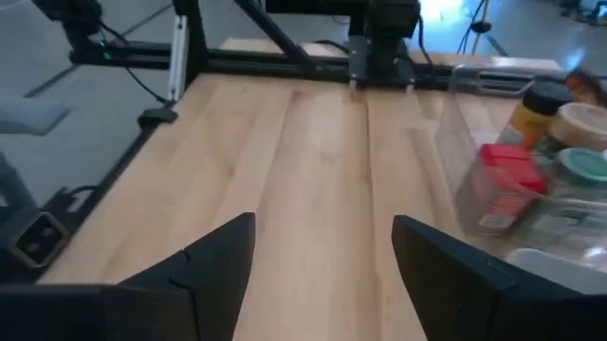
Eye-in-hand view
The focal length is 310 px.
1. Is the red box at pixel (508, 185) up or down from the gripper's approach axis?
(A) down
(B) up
A
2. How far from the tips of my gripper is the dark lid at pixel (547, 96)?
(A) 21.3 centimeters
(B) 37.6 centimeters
B
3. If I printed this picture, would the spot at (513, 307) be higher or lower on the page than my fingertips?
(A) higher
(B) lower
B
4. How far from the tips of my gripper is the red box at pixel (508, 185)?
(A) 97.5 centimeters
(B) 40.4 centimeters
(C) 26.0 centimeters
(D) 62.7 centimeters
C
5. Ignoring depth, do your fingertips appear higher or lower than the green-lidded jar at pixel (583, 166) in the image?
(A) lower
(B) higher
A
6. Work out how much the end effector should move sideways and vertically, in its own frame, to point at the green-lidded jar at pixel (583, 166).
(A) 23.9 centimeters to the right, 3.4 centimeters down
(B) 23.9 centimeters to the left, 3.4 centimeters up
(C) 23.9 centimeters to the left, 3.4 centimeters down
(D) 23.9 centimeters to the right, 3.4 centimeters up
A
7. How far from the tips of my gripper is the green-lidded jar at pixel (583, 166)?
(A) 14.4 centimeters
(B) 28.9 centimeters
B
